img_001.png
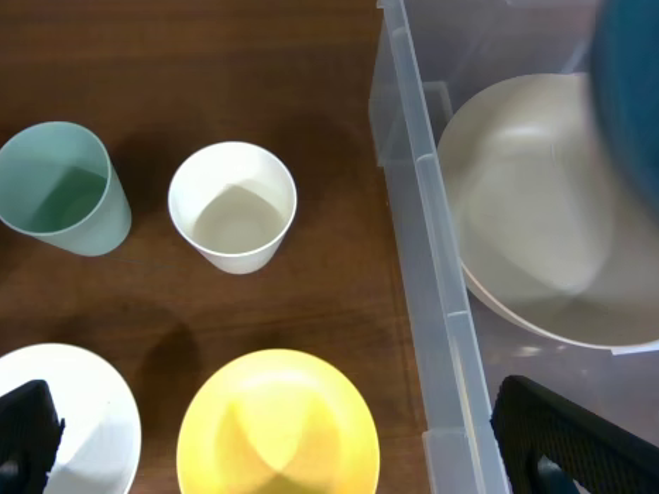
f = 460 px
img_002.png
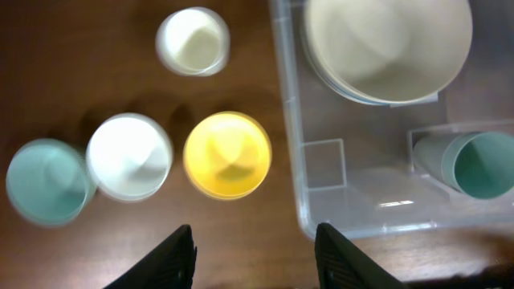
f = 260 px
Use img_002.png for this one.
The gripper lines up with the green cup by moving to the right.
